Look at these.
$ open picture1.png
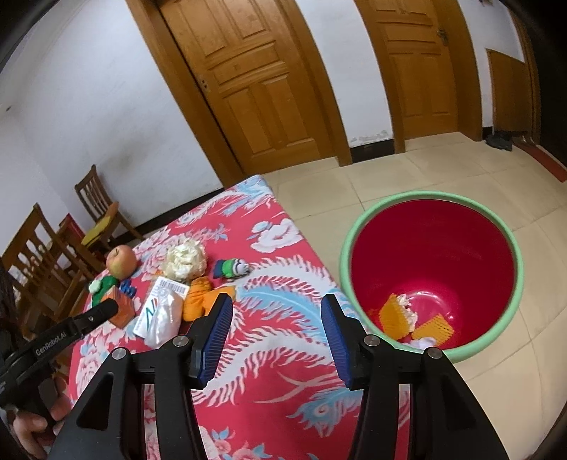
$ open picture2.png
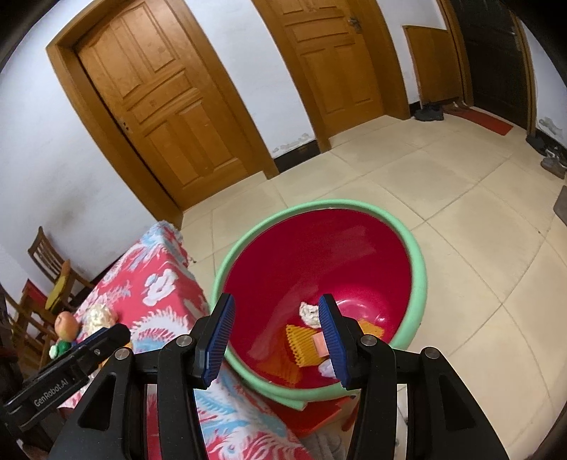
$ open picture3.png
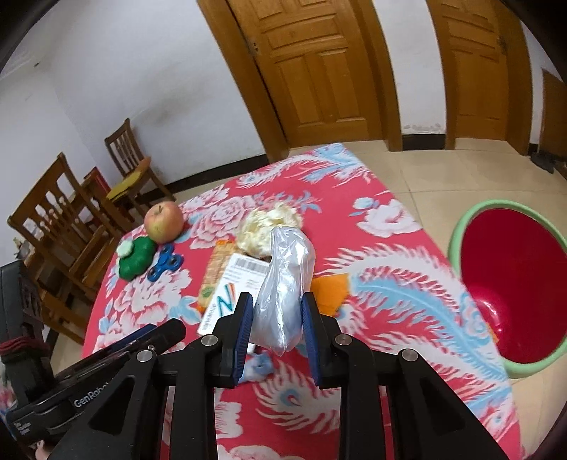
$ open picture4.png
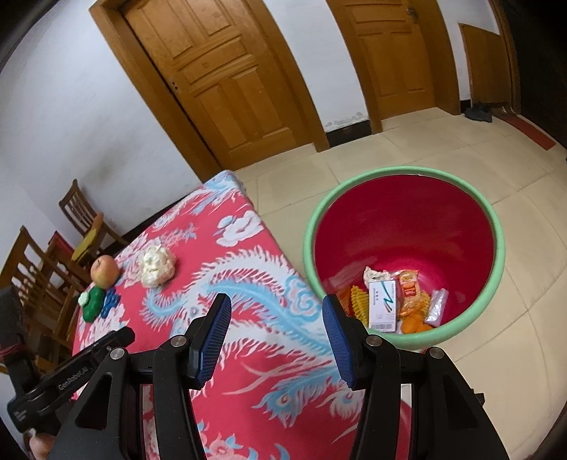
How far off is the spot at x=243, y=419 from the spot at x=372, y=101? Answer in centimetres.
About 168.7 cm
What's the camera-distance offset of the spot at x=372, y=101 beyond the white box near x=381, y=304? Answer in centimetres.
About 86.0 cm
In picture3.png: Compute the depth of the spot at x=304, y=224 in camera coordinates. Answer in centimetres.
About 26.5 cm
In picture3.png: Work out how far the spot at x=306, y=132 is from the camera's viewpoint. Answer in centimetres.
About 157.5 cm
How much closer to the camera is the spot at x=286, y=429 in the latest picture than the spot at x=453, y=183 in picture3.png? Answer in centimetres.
80.5 cm
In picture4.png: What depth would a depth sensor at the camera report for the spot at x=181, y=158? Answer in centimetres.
About 140.8 cm
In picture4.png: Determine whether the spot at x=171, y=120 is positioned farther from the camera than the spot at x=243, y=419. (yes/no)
Yes
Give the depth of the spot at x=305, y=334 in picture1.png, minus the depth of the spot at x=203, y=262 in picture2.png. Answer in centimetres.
-104.2 cm
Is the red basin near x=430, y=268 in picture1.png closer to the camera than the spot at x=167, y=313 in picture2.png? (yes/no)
No
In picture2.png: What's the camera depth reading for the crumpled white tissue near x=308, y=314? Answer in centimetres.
About 41.4 cm
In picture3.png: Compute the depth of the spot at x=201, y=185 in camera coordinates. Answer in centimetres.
About 185.0 cm
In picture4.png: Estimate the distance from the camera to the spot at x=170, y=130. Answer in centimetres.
About 124.9 cm
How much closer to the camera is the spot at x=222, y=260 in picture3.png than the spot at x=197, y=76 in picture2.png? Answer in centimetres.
87.3 cm
